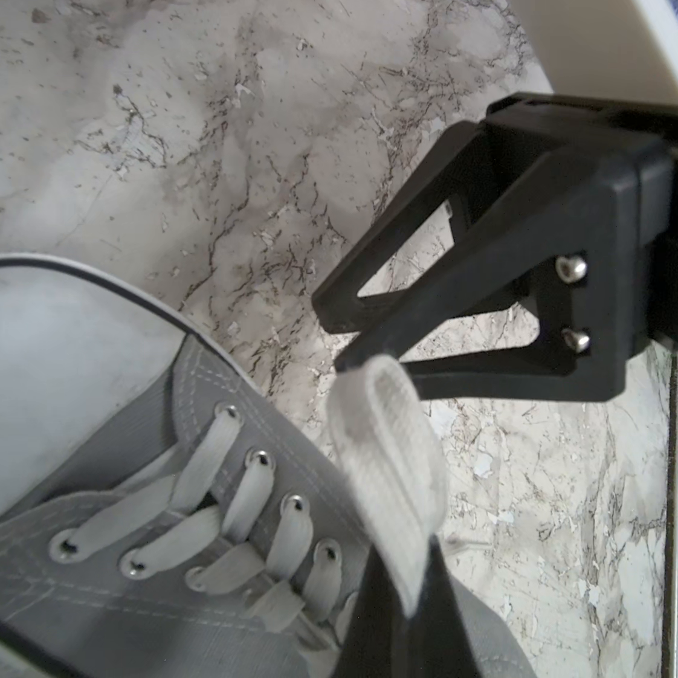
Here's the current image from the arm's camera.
**Question:** Align with the sneaker: left or right? Answer in JSON.
**Answer:** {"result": "left"}

**Question:** distance from camera to the sneaker, in m? Answer in JSON.
**Answer:** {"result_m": 0.099}

**Question:** What's the tool-frame vertical offset between the gripper's line and the sneaker, in m? Answer in JSON. Positive means up.
**Answer:** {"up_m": 0.003}

